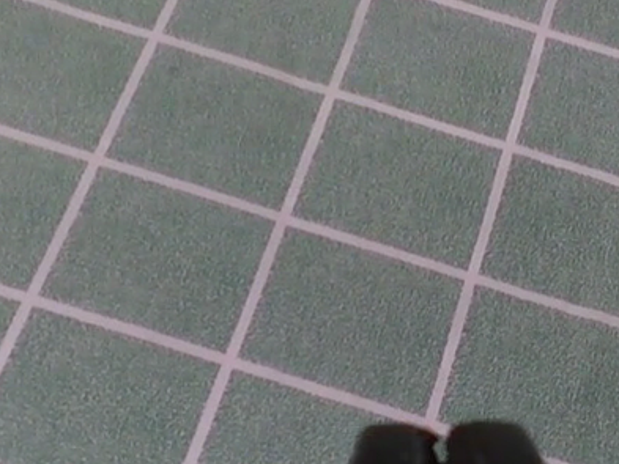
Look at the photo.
depth from camera for point (577, 327)
Use m. Answer in a sentence. Point (577, 327) appears at a camera distance of 0.341 m.
Calculate the distance from point (577, 327) to point (593, 353). Use m. Answer in a sentence. The real-world distance between point (577, 327) and point (593, 353) is approximately 0.007 m.
Is the camera more than 0.7 m away from point (348, 147)? (yes/no) no
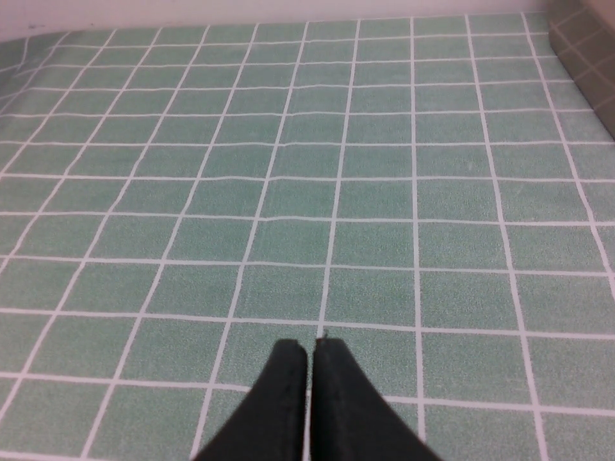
depth from camera for point (500, 419)
Use m. Answer in a sentence. Point (500, 419) appears at a camera distance of 0.253 m.
Calculate the distance from point (186, 274) to point (32, 386). Use m. Answer in a sentence. The real-world distance between point (186, 274) and point (32, 386) is approximately 0.096 m.
Is the camera more than 0.4 m away from point (36, 350)? (yes/no) no
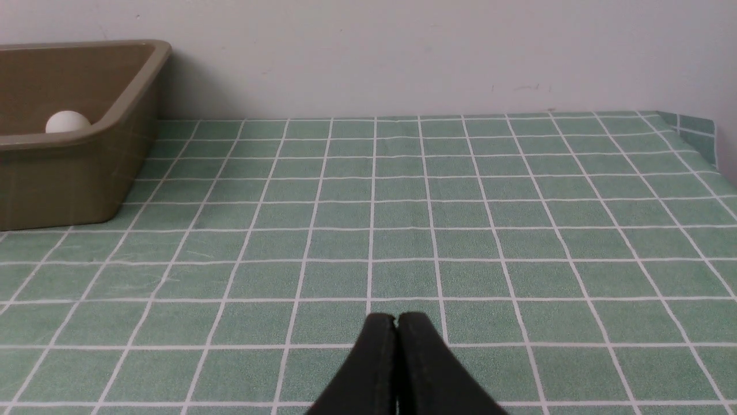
depth from camera for point (55, 348)
Use m. Answer in a sentence. Point (55, 348) appears at a camera distance of 0.319 m.
Calculate the distance from point (692, 328) to point (630, 319). Use m. Answer in a sentence. The real-world distance between point (692, 328) and point (630, 319) is approximately 0.036 m.
Is the camera more than 0.6 m away from point (320, 387)? (yes/no) no
